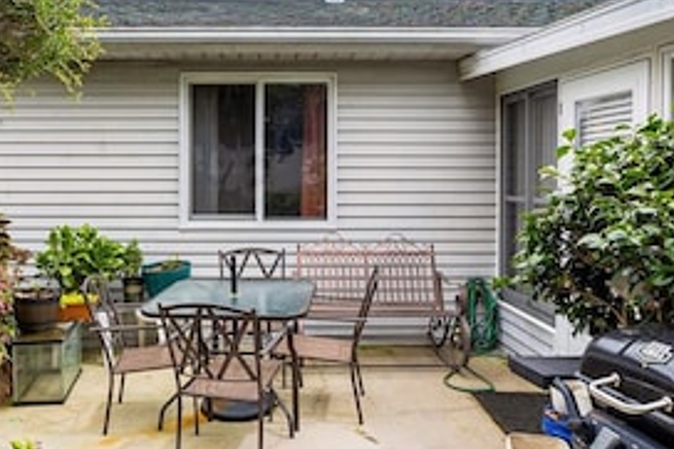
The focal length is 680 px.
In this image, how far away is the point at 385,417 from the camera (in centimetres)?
449

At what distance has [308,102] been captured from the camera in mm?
6240

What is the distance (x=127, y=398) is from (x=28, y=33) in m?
3.01

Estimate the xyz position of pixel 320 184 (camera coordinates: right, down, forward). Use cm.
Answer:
(-19, -39, 633)

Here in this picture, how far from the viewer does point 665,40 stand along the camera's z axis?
12.9 feet

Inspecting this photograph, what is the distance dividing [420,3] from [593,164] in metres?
6.39

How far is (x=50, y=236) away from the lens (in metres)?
5.60

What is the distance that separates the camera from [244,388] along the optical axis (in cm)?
370

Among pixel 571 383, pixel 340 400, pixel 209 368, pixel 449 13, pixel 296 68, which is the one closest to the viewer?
pixel 571 383

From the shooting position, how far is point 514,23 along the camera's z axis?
623cm

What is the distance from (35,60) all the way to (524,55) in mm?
3484

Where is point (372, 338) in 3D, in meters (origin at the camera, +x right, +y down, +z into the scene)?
(0.28, 1.03, 6.38)

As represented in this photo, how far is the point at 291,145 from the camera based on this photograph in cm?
627

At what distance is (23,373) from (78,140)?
2320 mm

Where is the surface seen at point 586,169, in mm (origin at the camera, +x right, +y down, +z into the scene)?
(908, -214, 2646)

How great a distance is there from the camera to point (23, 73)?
2790 millimetres

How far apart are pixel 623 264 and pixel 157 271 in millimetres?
4274

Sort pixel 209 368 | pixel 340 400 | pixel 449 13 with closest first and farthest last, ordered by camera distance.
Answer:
pixel 209 368
pixel 340 400
pixel 449 13

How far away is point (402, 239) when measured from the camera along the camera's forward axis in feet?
20.8

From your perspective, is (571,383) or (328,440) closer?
(571,383)

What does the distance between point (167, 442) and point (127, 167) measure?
115 inches

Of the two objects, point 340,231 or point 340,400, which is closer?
point 340,400

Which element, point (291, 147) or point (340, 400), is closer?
point (340, 400)
